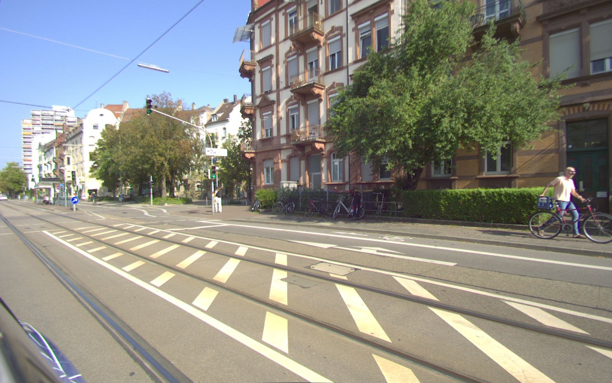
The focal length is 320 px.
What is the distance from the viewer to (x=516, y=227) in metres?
9.70

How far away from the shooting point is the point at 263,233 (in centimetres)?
1137

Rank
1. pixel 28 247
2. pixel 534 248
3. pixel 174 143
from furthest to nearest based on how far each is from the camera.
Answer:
pixel 174 143, pixel 28 247, pixel 534 248

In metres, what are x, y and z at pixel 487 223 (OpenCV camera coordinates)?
(6.04, 1.04, 10.32)

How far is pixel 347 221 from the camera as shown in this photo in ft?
45.2

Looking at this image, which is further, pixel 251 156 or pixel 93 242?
pixel 251 156

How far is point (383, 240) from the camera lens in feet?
30.0

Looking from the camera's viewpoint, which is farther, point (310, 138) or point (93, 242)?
point (310, 138)

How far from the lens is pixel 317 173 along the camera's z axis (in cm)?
2252

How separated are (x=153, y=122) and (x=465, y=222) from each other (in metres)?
36.8

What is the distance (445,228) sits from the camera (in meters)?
11.1

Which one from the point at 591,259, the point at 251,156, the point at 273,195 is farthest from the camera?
the point at 251,156

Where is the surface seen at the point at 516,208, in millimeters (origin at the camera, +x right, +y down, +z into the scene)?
(6590, 525, 9725)

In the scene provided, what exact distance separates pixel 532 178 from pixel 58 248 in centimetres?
1753

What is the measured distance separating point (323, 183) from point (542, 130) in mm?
13689

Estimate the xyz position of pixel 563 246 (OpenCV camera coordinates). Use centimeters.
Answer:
(610, 126, 740)

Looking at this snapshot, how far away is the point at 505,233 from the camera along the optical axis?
939 centimetres

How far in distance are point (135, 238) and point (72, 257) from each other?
3.02m

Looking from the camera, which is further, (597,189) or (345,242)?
(597,189)

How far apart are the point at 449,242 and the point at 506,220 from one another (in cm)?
273

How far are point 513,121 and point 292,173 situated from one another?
53.3 ft

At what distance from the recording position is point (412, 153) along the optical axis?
37.4 feet

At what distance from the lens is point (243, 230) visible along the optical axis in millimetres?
12127
